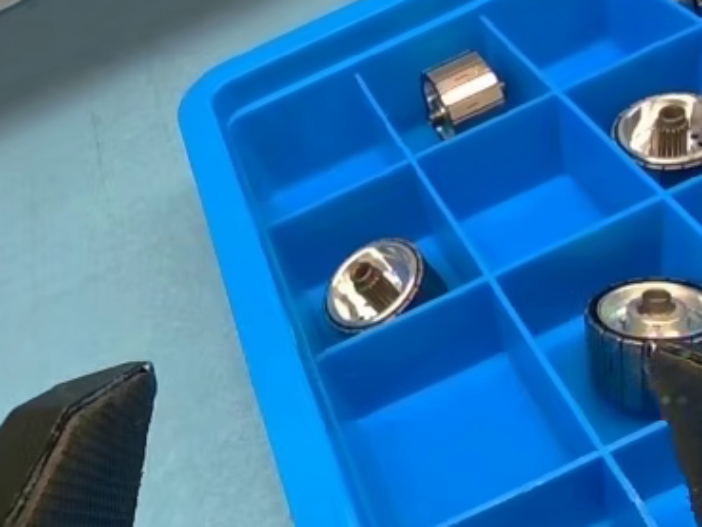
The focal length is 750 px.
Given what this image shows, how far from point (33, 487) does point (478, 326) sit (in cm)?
16.0

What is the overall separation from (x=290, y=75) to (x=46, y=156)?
16.7 cm

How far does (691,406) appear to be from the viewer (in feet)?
0.300

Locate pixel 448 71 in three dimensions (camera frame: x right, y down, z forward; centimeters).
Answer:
(3.5, -6.8, 26.8)

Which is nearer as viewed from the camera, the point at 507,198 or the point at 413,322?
the point at 413,322

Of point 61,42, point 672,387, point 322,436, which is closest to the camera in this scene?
point 672,387

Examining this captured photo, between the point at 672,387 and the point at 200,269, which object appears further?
the point at 200,269

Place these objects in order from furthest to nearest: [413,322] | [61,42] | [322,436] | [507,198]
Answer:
[61,42]
[507,198]
[413,322]
[322,436]

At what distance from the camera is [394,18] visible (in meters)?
0.275

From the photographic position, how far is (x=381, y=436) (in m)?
0.215

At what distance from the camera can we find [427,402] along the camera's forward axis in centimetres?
21.9

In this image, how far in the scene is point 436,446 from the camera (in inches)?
8.27

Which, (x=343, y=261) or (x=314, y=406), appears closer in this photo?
(x=314, y=406)

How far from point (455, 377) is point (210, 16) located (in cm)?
28.8

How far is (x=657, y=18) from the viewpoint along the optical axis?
265 mm

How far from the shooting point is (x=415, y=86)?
286 mm

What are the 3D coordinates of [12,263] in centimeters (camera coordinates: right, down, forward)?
(-15.0, 0.0, 32.8)

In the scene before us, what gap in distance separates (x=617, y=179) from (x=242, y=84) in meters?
0.134

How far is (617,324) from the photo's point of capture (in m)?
0.191

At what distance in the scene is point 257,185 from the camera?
27.6 centimetres

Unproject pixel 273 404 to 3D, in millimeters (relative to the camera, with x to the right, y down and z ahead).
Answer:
(-18, 34, 177)

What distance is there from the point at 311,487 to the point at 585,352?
0.093 metres
